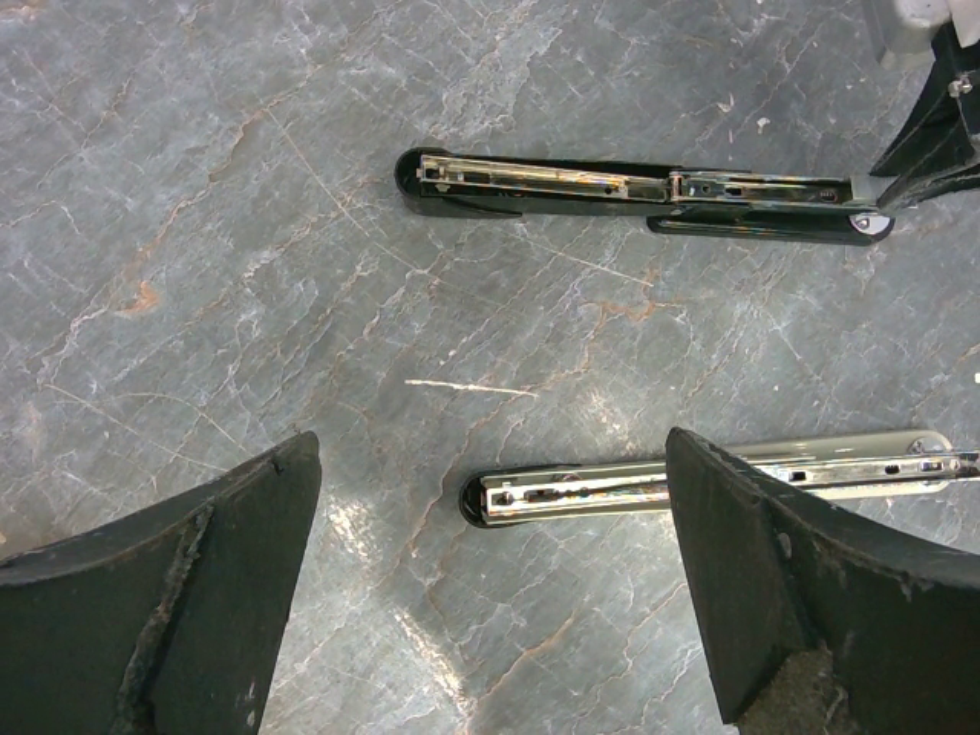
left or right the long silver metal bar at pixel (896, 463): right
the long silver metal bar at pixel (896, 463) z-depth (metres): 0.317
